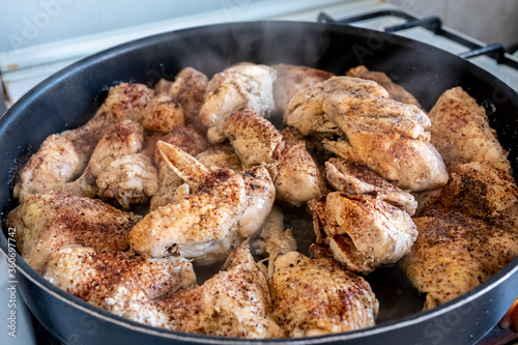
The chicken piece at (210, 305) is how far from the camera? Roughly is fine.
19 in.
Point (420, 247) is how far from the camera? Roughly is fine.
21 in.
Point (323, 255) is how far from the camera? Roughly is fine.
21 in.
